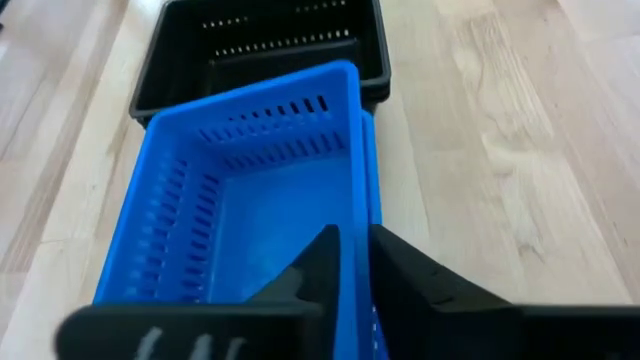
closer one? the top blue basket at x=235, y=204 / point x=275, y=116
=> Point x=275, y=116.
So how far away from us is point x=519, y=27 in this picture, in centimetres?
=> Approximately 25.6 cm.
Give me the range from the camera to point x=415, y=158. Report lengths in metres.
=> Approximately 0.219 m.
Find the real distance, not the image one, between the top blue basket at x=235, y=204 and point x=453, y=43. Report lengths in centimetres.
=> Approximately 21.3 cm.
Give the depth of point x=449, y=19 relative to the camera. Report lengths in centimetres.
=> Approximately 27.4 cm.
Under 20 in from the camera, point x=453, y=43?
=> Yes.
